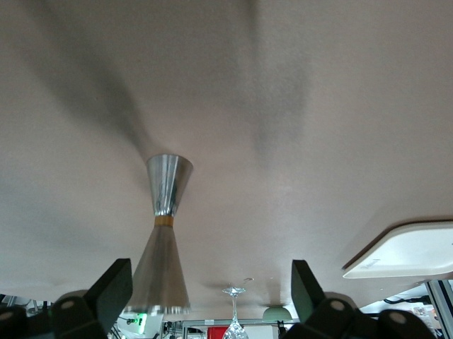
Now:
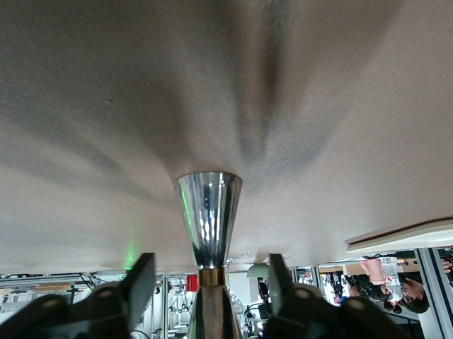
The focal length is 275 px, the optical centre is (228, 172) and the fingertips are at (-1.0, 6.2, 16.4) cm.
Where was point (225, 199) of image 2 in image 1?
[179, 174]
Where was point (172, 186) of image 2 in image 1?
[146, 169]
